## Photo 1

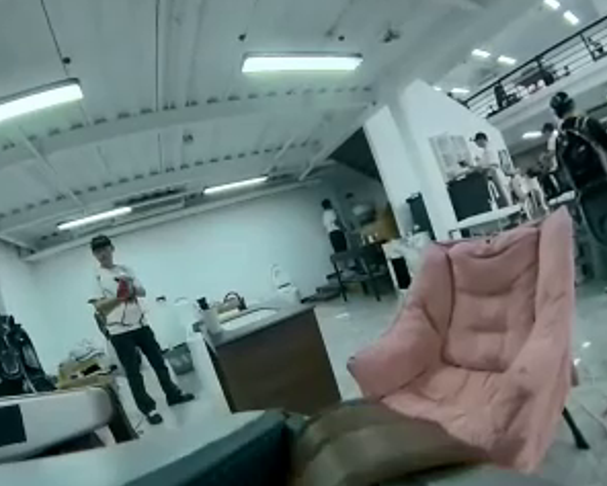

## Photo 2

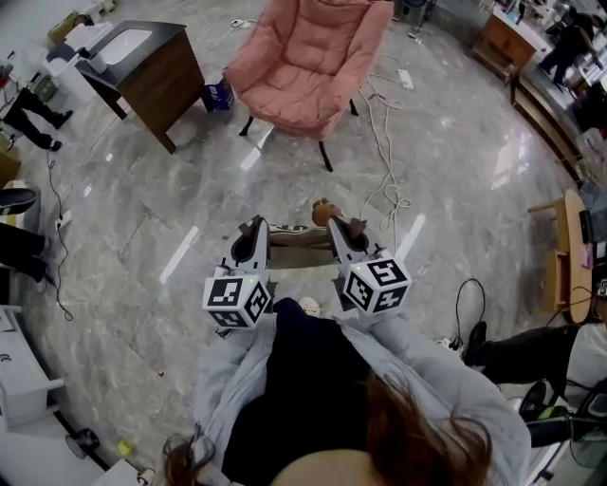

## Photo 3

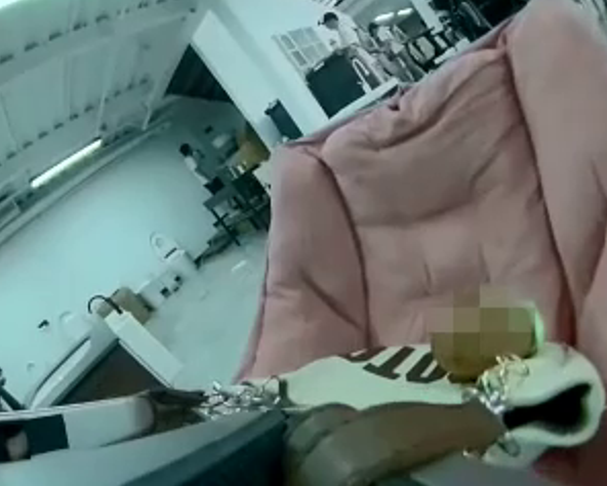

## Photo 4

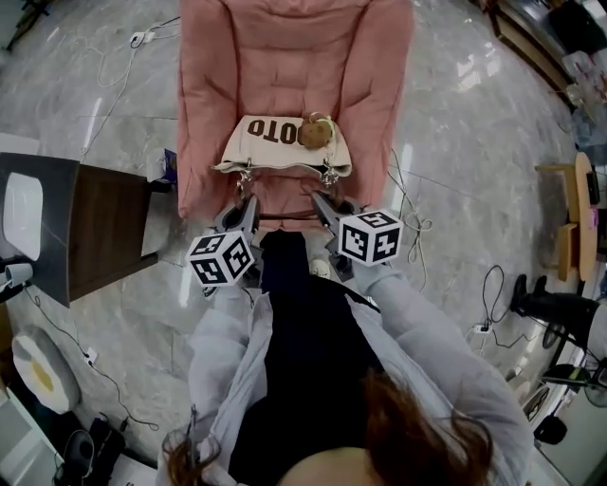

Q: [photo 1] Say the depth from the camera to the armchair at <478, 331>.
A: Approximately 1.02 meters
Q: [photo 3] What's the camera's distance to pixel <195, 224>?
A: Approximately 4.60 meters
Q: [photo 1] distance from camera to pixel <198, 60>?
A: Approximately 2.40 meters
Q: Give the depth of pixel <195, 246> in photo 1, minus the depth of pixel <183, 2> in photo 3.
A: 1.74 meters
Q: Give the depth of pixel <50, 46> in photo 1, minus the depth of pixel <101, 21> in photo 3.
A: -0.70 meters
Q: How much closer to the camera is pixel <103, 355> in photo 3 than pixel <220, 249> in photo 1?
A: 4.00 meters
